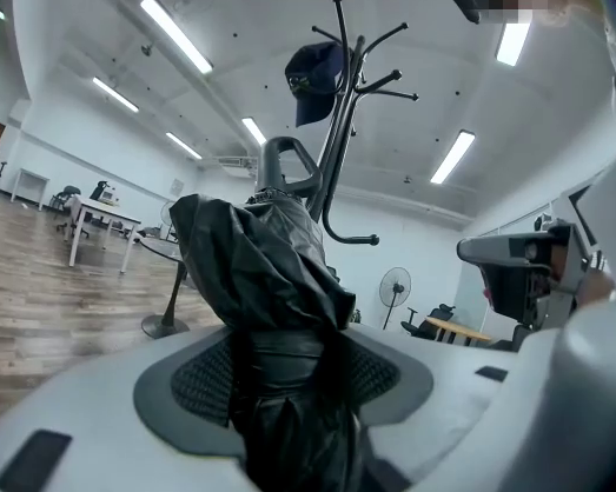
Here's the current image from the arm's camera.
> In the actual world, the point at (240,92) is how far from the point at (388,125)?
283.6 centimetres
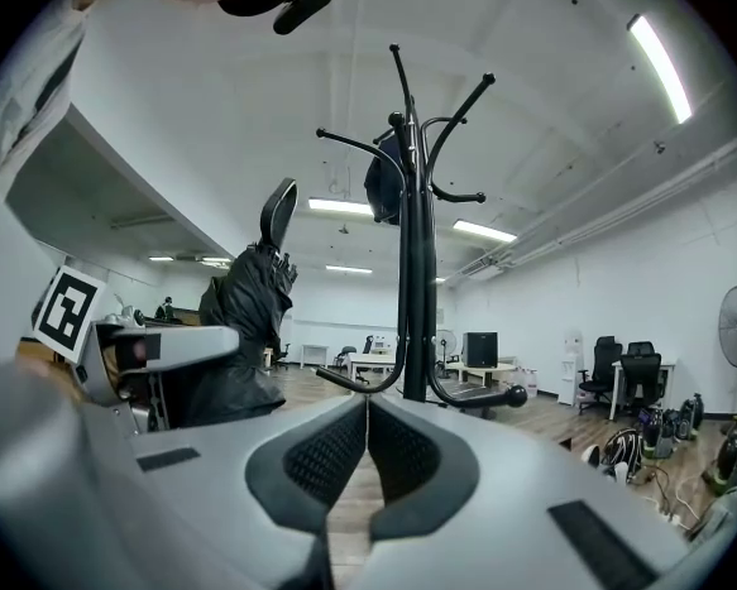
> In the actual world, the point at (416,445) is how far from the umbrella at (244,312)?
17.7 centimetres
